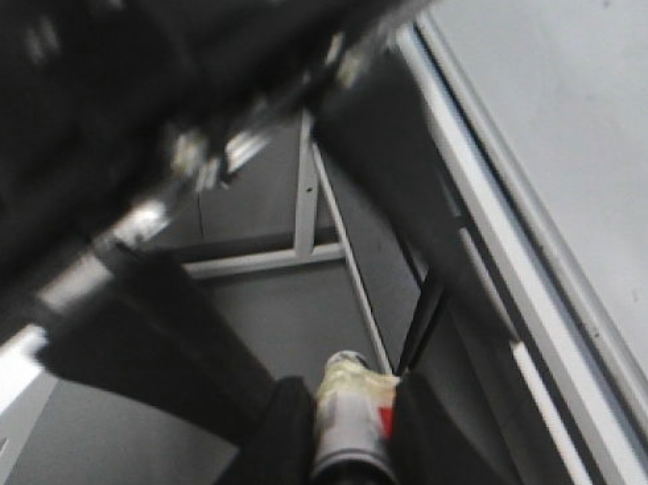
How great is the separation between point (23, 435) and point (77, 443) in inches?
29.07

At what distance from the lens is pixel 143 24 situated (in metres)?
0.115

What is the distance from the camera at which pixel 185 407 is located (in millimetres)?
139

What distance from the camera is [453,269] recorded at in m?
0.148

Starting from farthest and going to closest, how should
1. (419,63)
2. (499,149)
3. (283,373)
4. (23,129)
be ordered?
(283,373)
(419,63)
(499,149)
(23,129)

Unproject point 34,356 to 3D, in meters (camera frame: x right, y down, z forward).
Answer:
(-0.057, 0.023, 0.131)

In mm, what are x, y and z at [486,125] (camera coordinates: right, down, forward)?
(108, -78, 429)

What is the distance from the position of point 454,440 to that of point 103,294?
7.8 centimetres

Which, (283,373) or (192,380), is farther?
(283,373)

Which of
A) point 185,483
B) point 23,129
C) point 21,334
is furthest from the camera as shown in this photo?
point 185,483

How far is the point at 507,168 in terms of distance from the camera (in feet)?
1.336

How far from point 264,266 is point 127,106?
1.184 meters

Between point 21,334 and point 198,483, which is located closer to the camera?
point 21,334

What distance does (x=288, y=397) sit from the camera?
0.102 metres

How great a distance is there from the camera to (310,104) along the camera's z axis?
0.151 meters

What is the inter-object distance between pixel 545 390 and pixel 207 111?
36.0 centimetres

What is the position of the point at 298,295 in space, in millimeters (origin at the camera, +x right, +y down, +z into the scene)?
(-50, 108, 1307)

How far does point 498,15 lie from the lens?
1.317ft

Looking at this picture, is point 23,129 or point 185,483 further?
point 185,483

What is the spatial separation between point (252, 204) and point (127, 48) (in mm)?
1047

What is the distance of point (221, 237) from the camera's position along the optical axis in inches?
47.95

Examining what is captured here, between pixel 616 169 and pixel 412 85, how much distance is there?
0.673 feet

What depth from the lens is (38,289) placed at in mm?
130
